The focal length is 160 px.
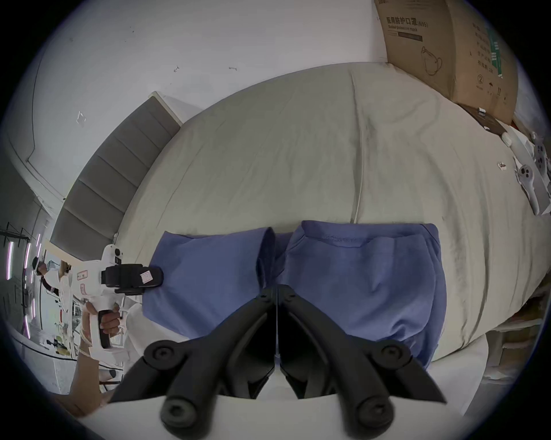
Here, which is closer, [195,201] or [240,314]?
[240,314]

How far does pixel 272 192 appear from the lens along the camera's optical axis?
26.6 cm

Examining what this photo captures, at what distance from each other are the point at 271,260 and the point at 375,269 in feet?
0.388

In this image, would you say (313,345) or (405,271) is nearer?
(313,345)

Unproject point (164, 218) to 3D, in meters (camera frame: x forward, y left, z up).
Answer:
(0.375, 0.299, 0.006)

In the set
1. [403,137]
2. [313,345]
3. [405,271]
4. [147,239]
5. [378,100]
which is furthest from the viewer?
[147,239]

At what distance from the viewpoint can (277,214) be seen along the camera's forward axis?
0.792 ft

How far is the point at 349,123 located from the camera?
285mm

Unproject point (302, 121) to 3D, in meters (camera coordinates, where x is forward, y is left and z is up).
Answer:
(0.345, -0.066, 0.240)

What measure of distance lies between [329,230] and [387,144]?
203 millimetres

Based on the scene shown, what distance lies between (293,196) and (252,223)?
0.074 meters

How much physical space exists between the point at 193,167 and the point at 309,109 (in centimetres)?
37.4

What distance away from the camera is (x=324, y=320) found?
0.210 ft

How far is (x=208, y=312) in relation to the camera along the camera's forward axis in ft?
0.594

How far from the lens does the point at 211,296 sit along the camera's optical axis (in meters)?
0.187

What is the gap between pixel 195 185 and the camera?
381 millimetres

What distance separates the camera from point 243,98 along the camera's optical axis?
64.6 centimetres

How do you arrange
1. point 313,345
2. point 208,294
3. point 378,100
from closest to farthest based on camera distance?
point 313,345 < point 208,294 < point 378,100

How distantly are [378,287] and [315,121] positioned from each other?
0.352 meters

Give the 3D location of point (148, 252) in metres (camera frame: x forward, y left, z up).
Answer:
(0.338, 0.333, -0.084)

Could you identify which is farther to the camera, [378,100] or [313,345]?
[378,100]

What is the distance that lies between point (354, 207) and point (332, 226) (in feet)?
0.150

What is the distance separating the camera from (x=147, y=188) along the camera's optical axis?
57.4cm
